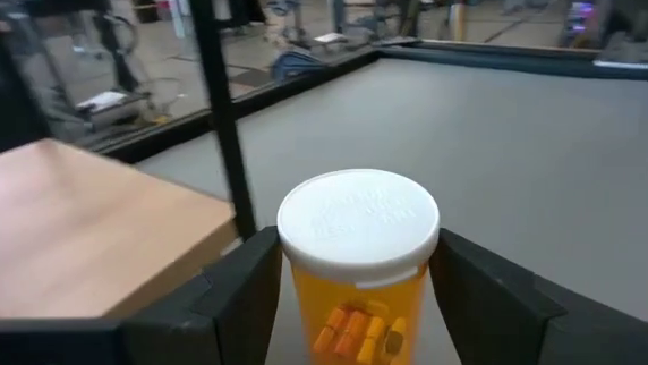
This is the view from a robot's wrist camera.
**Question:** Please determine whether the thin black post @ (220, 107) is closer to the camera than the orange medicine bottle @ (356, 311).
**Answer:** no

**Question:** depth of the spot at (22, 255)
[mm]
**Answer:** 150 millimeters

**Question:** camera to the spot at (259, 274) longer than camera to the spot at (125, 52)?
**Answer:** no

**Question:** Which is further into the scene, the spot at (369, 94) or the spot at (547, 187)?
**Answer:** the spot at (369, 94)

